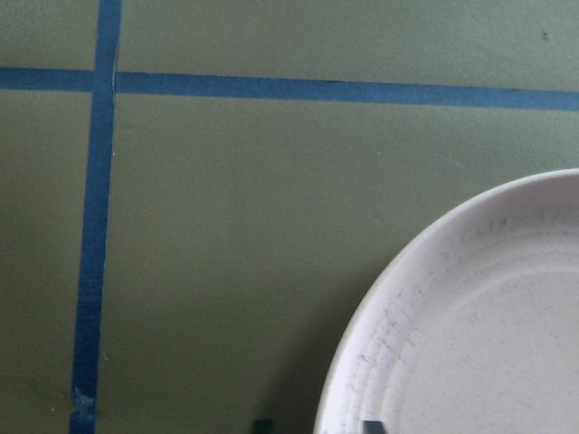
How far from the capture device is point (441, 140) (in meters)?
0.195

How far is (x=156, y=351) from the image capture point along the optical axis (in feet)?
0.569

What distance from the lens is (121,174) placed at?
0.596ft

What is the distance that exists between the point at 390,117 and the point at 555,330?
0.385ft

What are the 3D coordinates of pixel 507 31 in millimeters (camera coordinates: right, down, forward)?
(107, -92, 206)

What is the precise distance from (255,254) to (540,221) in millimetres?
122

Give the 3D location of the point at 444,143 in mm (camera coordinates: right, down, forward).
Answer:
(72, -35, 195)

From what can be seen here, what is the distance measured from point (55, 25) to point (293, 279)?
0.511 ft

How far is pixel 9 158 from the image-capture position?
17.9cm

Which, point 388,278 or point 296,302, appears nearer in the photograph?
point 388,278

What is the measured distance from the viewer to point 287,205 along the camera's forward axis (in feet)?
0.609

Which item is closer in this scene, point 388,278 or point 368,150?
point 388,278

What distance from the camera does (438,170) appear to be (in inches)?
7.62

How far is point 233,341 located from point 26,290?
3.45 inches

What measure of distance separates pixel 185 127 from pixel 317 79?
6.4 centimetres

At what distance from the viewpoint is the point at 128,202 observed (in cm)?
18.0

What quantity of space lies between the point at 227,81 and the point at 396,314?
12.5cm

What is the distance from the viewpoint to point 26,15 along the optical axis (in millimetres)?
187

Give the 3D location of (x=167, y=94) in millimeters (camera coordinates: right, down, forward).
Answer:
(-54, -56, 188)

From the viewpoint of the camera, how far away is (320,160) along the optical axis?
19.0 cm
